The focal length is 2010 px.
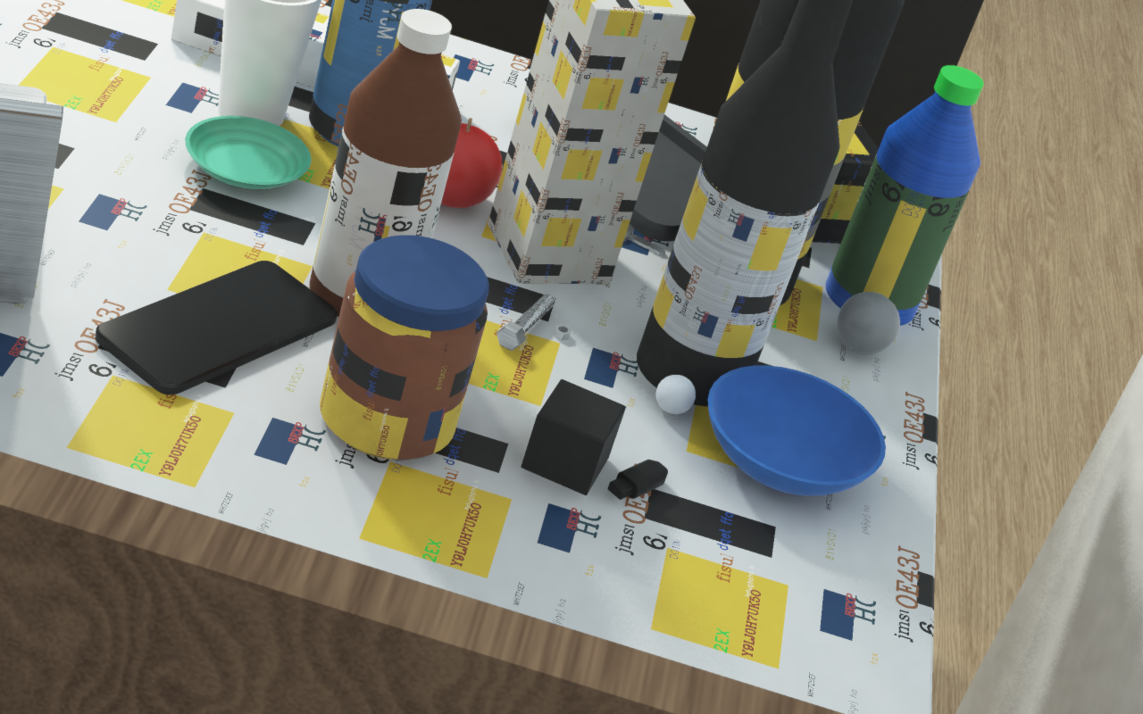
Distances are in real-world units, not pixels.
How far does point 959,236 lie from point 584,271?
65.28 inches

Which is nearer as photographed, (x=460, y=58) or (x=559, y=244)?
(x=559, y=244)

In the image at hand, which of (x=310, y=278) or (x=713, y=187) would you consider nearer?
(x=713, y=187)

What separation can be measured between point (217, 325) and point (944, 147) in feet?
1.629

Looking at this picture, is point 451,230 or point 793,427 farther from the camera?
point 451,230

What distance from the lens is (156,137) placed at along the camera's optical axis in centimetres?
137.7

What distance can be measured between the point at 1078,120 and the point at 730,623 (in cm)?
240.2

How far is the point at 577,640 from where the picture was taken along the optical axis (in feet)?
1.810

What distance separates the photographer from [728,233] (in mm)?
1215

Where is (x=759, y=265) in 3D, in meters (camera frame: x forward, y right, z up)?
(1.225, 0.114, 0.056)

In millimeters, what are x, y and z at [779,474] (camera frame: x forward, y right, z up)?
(1195, 123, -70)

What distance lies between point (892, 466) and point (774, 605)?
18.0cm

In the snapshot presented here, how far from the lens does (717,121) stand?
120.8 cm

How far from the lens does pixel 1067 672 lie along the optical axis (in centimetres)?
161.3

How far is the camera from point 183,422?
114.6 cm

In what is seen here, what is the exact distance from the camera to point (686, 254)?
1243mm

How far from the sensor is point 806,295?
56.22 inches

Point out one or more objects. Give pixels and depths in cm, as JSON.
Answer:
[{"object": "bowl", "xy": [794, 430], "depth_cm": 128.3}]
